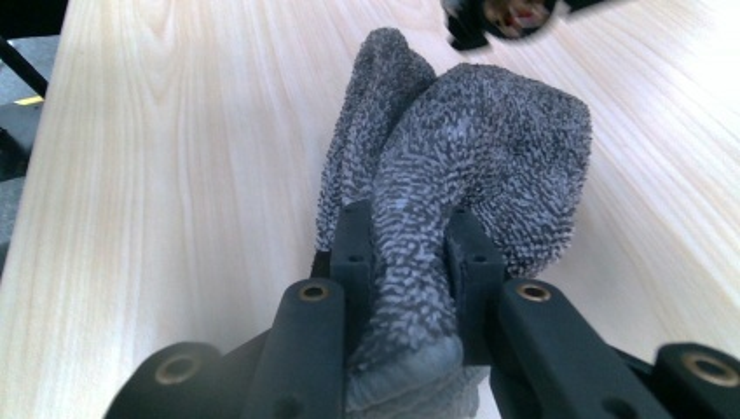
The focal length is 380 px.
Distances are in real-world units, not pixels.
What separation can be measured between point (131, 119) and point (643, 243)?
276 millimetres

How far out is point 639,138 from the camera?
0.642 ft

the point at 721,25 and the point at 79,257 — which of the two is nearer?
the point at 79,257

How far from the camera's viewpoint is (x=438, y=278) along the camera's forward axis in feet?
0.262

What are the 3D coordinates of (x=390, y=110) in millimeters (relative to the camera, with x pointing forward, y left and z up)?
(120, -7, 31)

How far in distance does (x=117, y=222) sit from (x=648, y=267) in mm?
243

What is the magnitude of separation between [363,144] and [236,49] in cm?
18.7

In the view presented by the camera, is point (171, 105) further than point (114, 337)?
Yes

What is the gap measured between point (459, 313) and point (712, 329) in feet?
0.439

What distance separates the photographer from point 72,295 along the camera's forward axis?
165mm

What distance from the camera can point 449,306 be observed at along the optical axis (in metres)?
0.077

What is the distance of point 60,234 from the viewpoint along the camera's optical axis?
7.20 inches

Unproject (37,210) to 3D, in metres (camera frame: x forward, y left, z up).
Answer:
(0.191, 0.168, -0.001)

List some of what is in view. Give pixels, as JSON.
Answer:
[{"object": "grey nubbly cloth", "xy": [487, 138]}]

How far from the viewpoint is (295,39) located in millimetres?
258

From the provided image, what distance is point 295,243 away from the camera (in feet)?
0.569

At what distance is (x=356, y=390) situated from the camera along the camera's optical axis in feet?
0.232

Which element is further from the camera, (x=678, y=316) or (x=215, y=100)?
(x=215, y=100)
